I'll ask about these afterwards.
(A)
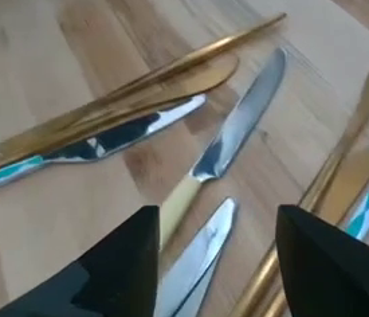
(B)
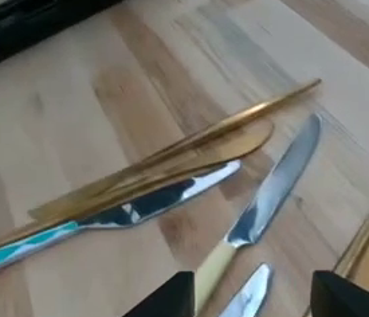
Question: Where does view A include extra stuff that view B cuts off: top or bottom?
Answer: bottom

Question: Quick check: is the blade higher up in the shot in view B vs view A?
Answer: no

